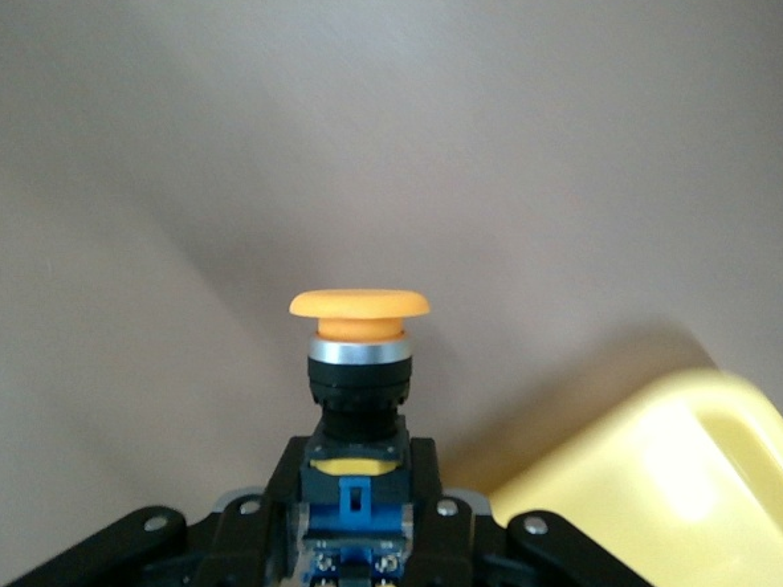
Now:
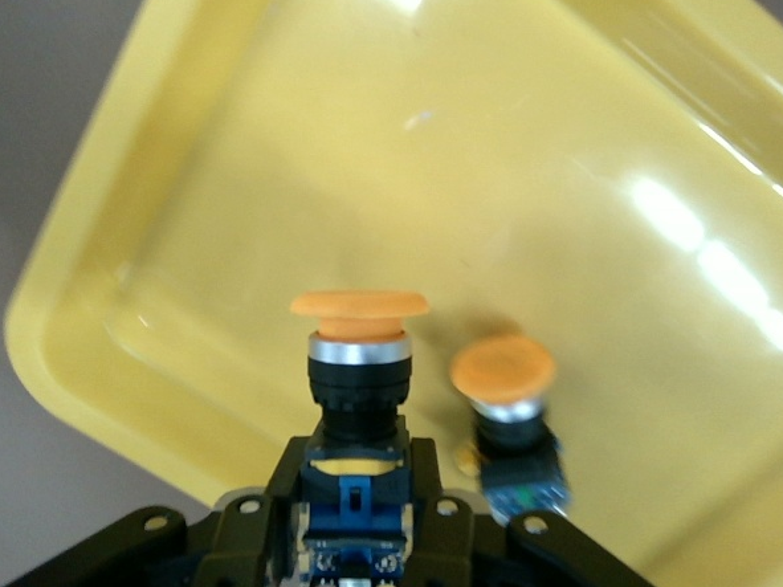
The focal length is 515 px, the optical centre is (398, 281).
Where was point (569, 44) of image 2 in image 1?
[749, 510]
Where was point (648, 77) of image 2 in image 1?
out of view
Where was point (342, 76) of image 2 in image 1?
[597, 489]
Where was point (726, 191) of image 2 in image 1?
out of view
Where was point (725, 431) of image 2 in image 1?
out of view
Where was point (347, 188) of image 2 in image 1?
hidden
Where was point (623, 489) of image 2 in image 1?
out of view
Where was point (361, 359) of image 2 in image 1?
moved
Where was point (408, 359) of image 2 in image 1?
moved
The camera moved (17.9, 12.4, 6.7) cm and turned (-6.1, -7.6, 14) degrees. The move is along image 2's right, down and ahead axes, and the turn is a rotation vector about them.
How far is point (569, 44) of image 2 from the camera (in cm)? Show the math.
Same point in image 1: (749, 510)
Lens distortion: small
With the camera's turn undone = (749, 510) rotated by (6.1, 7.6, -14) degrees = (889, 364)
Parallax in x = 889 − 569 = 320 px
Pixels from centre = 889 − 398 = 491 px
Depth = (focal length × move right − pixels from centre × move ahead) / parallax = (515 × 17.9 − 491 × 6.7) / 320 = (9218.5 − 3289.7) / 320 = 5928.8 / 320 = 18.5 cm
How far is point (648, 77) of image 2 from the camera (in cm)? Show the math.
Same point in image 1: out of view, so can't triangulate
Depth ≈ 18.0 cm
